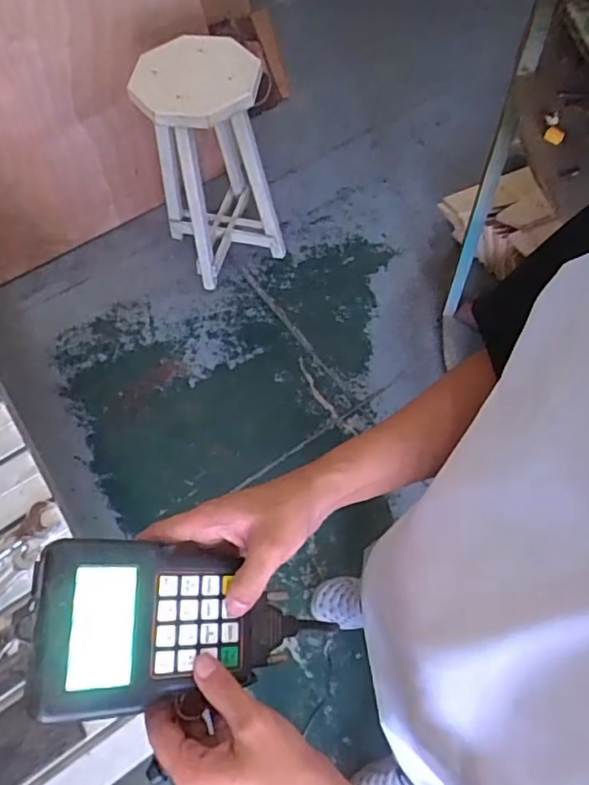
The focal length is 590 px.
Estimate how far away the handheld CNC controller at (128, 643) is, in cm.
40.7
